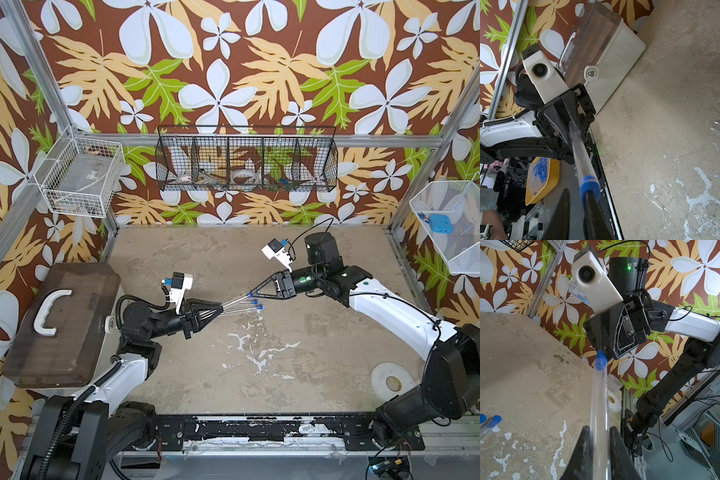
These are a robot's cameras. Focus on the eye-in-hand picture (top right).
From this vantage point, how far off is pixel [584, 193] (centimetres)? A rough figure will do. Estimated at 9 cm.
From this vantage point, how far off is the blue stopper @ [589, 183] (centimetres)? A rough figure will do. Estimated at 10 cm.
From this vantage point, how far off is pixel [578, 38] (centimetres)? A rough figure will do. Estimated at 40 cm.
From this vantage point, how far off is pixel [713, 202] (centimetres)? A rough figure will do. Estimated at 26 cm.
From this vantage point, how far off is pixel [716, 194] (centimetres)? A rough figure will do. Estimated at 26 cm.
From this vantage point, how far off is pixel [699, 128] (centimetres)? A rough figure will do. Estimated at 30 cm.
